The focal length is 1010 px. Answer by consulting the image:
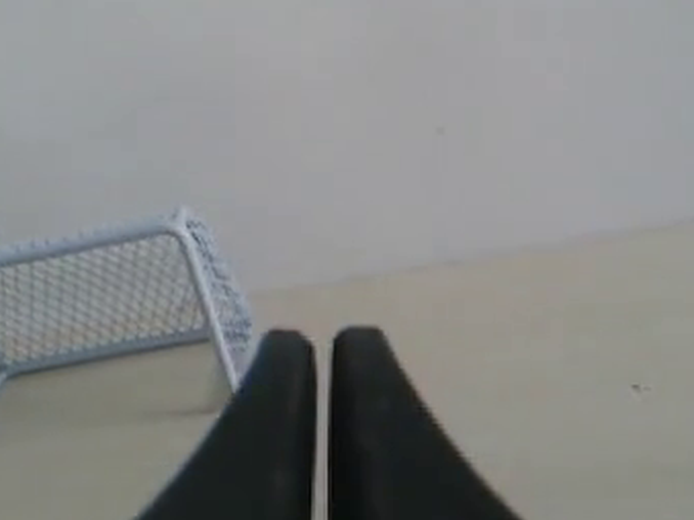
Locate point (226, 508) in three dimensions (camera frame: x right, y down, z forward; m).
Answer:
(-0.009, 0.019, 0.081)

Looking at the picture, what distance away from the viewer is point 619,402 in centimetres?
56.7

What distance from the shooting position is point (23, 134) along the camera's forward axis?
73.2 centimetres

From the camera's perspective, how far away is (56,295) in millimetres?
769

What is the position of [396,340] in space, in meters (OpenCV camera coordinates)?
(0.032, 0.053, 0.678)

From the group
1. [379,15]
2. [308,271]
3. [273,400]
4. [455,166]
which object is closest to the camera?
[273,400]

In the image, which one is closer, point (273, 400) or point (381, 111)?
point (273, 400)

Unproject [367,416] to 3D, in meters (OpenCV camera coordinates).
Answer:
(0.002, 0.014, 0.097)

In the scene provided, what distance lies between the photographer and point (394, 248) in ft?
2.465

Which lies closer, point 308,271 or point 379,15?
point 379,15

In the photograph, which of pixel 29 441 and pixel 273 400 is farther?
pixel 29 441

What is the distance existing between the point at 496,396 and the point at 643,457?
97 millimetres

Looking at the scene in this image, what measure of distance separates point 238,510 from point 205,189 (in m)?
0.671

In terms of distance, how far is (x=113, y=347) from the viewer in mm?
758

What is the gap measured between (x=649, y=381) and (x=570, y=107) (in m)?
0.204

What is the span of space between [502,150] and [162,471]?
310 millimetres

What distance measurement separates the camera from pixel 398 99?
2.280ft

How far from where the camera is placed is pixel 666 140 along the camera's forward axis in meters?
0.694

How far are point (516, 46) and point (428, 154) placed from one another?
0.099 meters

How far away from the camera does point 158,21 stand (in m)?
0.682

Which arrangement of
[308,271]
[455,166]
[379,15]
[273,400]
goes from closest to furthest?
[273,400] < [379,15] < [455,166] < [308,271]

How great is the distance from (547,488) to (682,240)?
262 millimetres

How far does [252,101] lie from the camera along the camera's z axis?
0.705 meters
